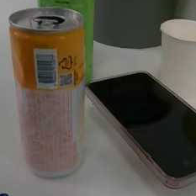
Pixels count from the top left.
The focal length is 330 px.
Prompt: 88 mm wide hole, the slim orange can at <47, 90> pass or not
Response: yep

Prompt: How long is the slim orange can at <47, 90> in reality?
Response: approx. 138 mm

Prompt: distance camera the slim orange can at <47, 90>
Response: approx. 233 mm

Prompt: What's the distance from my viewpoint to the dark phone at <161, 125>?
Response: approx. 298 mm

